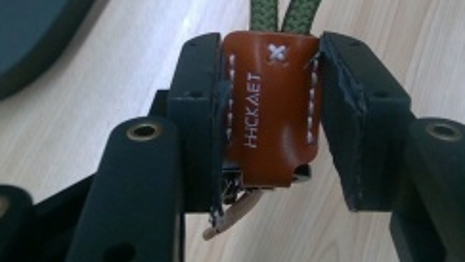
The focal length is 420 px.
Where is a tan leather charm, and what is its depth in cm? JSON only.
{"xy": [270, 60], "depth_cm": 9.7}
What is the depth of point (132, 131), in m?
0.074
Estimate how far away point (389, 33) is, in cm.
26.2
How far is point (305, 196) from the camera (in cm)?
23.2
